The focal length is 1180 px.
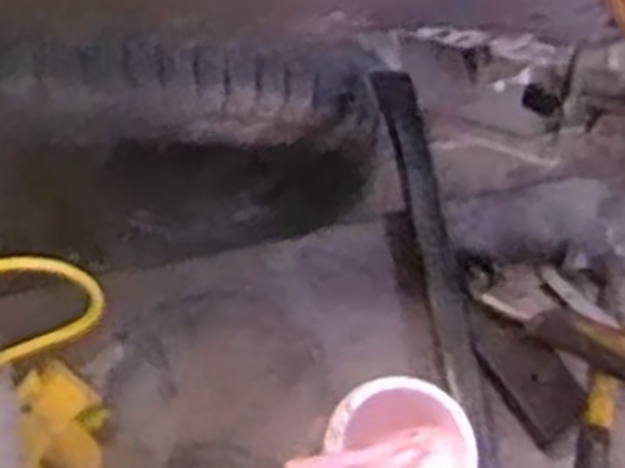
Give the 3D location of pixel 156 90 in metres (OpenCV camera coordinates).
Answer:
(-0.119, -0.110, 0.891)

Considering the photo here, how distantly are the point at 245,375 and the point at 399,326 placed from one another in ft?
0.432

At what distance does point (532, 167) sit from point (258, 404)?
31.79 inches

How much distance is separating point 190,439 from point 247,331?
0.090 m

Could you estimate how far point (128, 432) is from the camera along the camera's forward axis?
33.82 inches

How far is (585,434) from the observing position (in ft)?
2.941

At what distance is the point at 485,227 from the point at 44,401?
373 millimetres

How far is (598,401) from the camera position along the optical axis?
2.977ft

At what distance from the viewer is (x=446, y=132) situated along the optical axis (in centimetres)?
157.5

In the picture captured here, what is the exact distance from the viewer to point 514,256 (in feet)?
3.126

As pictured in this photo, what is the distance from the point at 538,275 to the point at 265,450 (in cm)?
25.4

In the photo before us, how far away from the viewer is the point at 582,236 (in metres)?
0.966

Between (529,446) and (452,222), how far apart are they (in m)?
0.181

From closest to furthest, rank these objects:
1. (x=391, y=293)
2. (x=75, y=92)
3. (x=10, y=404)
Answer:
1. (x=10, y=404)
2. (x=75, y=92)
3. (x=391, y=293)

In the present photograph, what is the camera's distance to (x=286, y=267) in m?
0.930

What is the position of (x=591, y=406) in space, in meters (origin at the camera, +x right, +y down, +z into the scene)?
(0.205, 0.127, 0.908)

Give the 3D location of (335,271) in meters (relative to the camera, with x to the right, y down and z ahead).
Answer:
(0.018, 0.030, 0.946)

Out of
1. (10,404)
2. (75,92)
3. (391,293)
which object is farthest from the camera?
(391,293)

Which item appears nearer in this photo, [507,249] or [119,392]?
[119,392]

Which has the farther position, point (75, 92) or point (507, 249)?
point (507, 249)

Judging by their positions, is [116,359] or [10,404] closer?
[10,404]

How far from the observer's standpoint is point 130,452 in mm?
856

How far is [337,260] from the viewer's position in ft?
3.114
